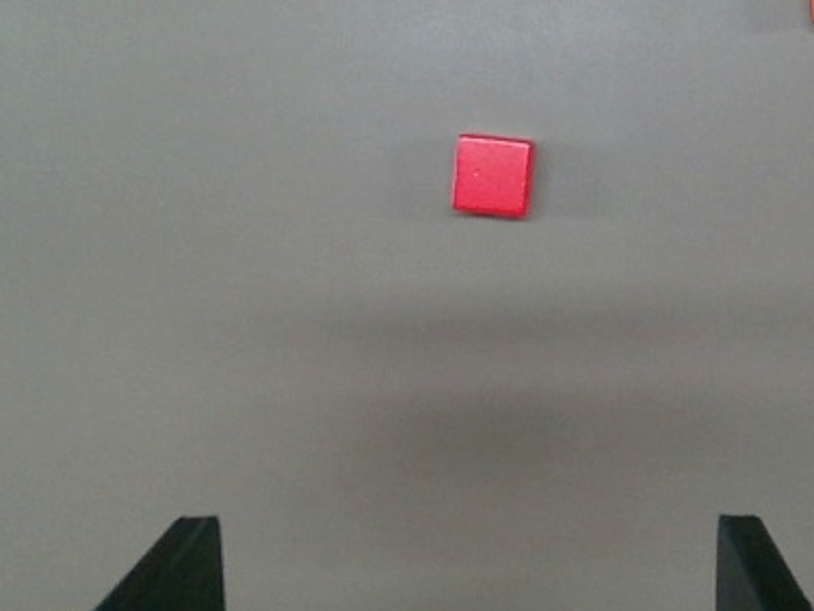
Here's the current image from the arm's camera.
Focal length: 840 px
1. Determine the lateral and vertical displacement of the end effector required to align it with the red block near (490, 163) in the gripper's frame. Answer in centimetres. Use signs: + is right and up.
(-1.3, 6.3)
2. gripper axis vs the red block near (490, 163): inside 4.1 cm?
no
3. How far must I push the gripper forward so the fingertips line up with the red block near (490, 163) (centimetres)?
40.5
